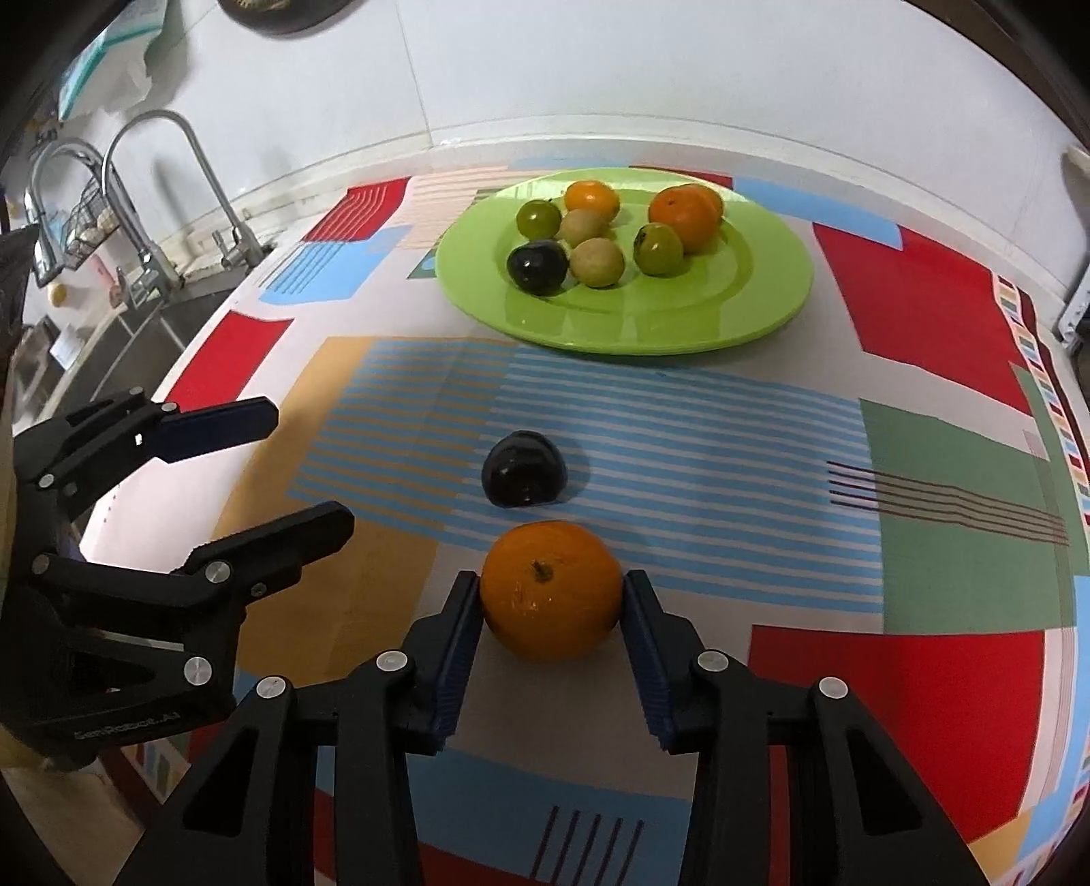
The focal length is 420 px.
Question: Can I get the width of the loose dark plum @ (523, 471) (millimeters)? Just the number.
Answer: 28

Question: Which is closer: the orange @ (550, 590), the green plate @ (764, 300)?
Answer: orange

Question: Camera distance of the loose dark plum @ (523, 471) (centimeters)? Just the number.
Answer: 13.3

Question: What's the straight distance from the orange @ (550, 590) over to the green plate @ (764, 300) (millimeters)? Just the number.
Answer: 168

